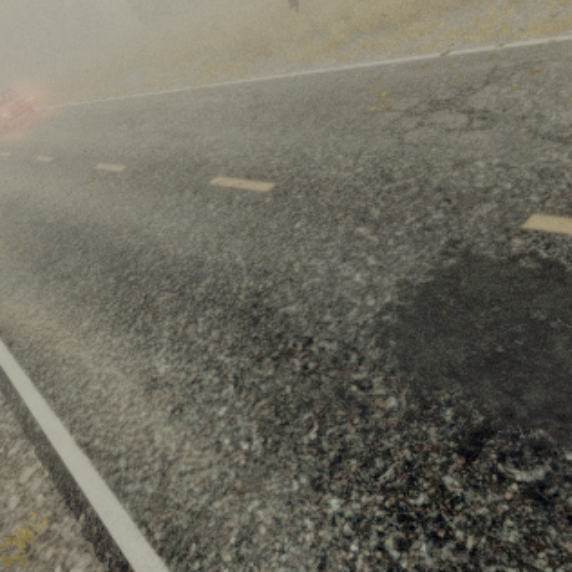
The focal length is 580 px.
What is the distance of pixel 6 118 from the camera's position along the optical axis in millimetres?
23475

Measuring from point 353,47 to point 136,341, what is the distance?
7.82 m

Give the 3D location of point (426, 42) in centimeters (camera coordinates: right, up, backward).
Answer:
(244, 426, -973)

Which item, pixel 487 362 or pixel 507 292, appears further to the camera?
pixel 507 292

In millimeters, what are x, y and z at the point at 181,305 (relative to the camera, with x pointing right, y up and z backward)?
(-1097, -172, -6130)

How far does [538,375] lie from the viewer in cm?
353

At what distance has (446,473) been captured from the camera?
3382 millimetres

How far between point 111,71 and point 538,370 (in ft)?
80.5

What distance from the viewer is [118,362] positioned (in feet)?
19.4

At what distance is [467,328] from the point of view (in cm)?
405

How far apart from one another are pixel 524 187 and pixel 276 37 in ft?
40.3

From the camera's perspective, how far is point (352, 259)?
5.29m

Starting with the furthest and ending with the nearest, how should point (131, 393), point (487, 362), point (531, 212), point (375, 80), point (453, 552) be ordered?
point (375, 80) > point (131, 393) > point (531, 212) > point (487, 362) > point (453, 552)

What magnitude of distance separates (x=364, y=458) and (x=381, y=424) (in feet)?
0.82

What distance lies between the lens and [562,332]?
12.1 feet

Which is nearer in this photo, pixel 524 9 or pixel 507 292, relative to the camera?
pixel 507 292

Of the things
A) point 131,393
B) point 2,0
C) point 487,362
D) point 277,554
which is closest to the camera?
point 277,554

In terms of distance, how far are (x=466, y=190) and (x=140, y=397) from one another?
11.5 feet

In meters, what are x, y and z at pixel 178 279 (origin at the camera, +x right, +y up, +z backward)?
(-1.22, 0.10, -6.58)

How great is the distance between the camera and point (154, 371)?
18.0 ft

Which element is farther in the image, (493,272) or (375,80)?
(375,80)

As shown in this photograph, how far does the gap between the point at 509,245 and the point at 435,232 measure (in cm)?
71

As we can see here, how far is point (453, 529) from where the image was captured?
315 centimetres
